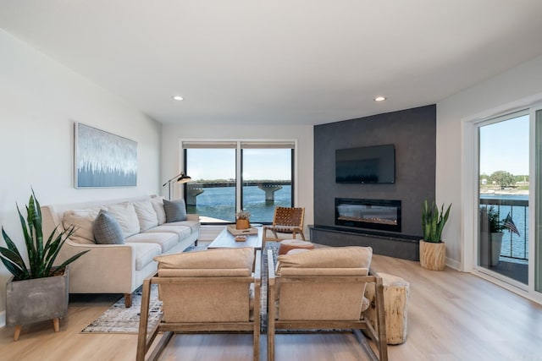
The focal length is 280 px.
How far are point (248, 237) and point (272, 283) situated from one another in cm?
223

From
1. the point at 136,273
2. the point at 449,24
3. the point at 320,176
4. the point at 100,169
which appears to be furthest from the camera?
the point at 320,176

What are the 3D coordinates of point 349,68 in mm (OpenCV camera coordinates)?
(849, -1211, 3029)

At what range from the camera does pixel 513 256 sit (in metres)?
3.31

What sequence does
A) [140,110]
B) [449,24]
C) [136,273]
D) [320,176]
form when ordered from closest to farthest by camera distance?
[449,24]
[136,273]
[140,110]
[320,176]

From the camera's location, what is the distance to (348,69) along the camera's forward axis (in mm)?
3051

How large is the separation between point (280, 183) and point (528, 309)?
4.30 metres

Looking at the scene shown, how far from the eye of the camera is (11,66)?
2.41 m

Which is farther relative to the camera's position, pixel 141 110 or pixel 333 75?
pixel 141 110

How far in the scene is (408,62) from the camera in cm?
287

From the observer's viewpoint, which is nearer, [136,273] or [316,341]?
[316,341]

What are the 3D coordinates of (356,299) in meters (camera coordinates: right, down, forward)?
(0.58, 0.80, 1.88)

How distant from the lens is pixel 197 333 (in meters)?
2.29

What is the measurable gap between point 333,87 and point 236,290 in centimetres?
282

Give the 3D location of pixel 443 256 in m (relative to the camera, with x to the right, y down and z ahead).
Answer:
(2.39, 1.06, 3.88)

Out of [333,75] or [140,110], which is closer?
[333,75]

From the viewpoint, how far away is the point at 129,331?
2297mm

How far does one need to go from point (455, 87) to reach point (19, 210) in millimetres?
4891

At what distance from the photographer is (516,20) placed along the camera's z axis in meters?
2.14

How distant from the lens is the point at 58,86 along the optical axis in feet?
9.71

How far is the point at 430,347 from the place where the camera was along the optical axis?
2.09m

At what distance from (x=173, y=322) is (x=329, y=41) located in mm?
2519

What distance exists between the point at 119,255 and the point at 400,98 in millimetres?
4129
